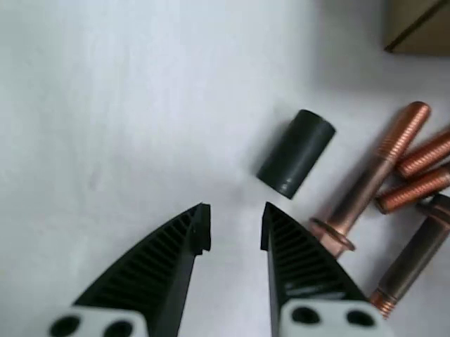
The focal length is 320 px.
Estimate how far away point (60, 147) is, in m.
0.15
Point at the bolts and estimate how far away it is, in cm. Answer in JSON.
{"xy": [367, 184], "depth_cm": 13.2}
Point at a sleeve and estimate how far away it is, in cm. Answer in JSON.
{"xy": [295, 153], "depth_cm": 12.8}
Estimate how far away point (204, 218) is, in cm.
12.4
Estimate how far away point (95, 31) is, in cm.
15.4
